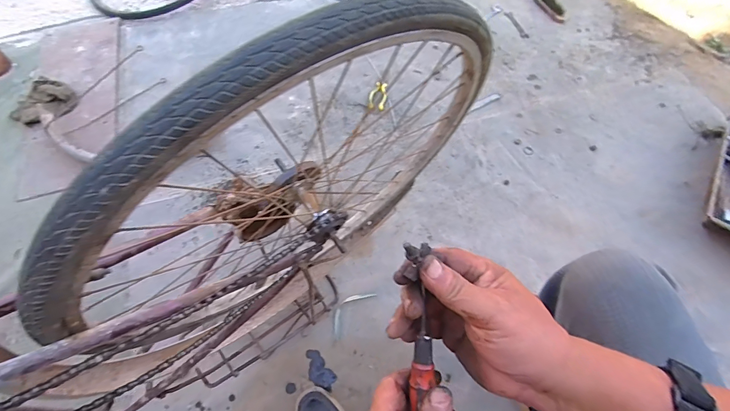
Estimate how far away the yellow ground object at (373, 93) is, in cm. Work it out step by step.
Edge pixels: (384, 82), (378, 110)
True size across the line of sight ≈ 9.2 cm
Size in the image = √((384 − 378)² + (110 − 82)²) = 29 px
Focal length ≈ 370 px
Distance from the camera = focal length × true size / size in the image = 370 × 9.2 / 29 = 117.4 cm
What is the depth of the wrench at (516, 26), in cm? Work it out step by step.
Edge pixels: (505, 11), (526, 38)
True size across the line of sight ≈ 12.7 cm
Size in the image = √((526 − 505)² + (38 − 11)²) = 34 px
Distance from the camera = focal length × true size / size in the image = 370 × 12.7 / 34 = 138.2 cm
